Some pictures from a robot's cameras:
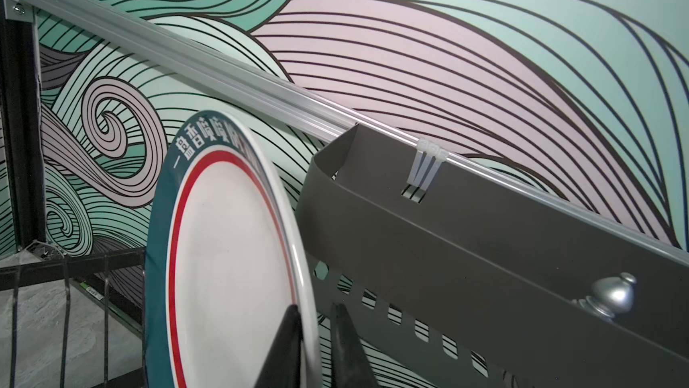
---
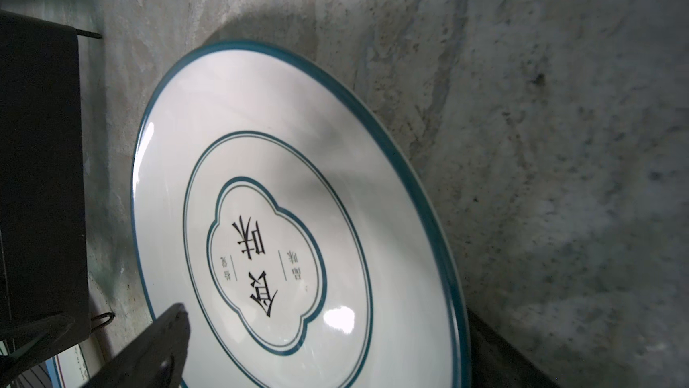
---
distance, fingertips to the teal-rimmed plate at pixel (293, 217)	4.3 centimetres
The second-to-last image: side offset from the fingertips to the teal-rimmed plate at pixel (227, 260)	left by 4.7 centimetres
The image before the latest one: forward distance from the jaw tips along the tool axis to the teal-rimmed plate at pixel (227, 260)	5.2 centimetres
